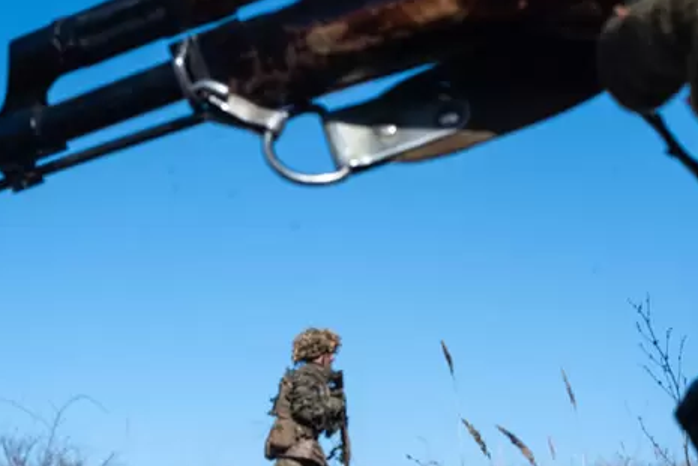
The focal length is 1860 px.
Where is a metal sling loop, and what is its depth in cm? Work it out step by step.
Location: (248, 113)
Endpoints: (173, 59), (341, 179)
Apparent span = sqrt((341 - 173)**2 + (179 - 59)**2) = 206 px
Actual span ~ 9.4 cm
Distance = focal length * actual span / apparent span = 1860 * 9.4 / 206 = 84.9 cm
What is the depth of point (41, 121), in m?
0.913
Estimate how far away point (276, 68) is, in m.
0.837
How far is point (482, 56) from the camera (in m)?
0.803
